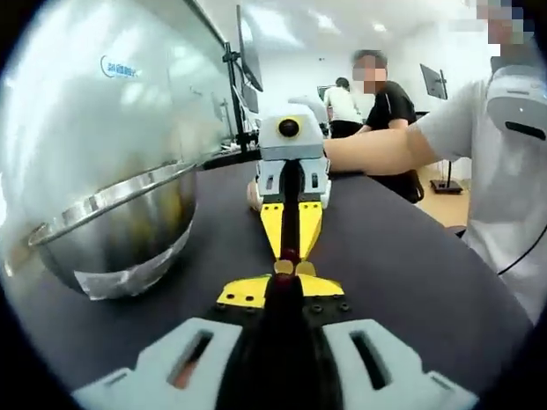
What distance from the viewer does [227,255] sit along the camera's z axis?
0.183 meters

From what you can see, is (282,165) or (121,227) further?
(282,165)

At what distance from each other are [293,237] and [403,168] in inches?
11.07

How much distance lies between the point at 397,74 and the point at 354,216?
159.97 inches

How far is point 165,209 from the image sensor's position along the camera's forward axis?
109 millimetres

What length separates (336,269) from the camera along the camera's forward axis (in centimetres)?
13.8

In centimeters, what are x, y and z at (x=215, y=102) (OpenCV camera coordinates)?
(-61.0, -105.9, 165.7)

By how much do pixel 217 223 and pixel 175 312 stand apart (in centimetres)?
15.5

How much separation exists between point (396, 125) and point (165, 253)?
3.144ft

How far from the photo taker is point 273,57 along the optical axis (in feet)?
8.727

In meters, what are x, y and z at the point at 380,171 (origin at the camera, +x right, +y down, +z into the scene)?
(0.209, -0.066, 0.316)

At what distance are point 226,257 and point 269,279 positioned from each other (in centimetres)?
9.0

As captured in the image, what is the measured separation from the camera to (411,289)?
93 millimetres

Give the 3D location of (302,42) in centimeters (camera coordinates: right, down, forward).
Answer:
(51.9, -302.1, 244.9)

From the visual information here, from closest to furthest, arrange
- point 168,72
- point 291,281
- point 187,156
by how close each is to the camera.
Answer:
point 291,281, point 168,72, point 187,156

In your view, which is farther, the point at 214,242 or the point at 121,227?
the point at 214,242

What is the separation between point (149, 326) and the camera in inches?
3.81

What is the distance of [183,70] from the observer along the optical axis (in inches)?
36.65

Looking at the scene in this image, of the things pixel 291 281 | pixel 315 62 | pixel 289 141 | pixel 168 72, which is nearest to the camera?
pixel 291 281

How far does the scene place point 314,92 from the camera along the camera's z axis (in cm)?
292.3

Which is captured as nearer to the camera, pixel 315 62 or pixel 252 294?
pixel 252 294

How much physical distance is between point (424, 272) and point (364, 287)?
0.175 feet

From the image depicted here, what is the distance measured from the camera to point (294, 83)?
9.428 ft
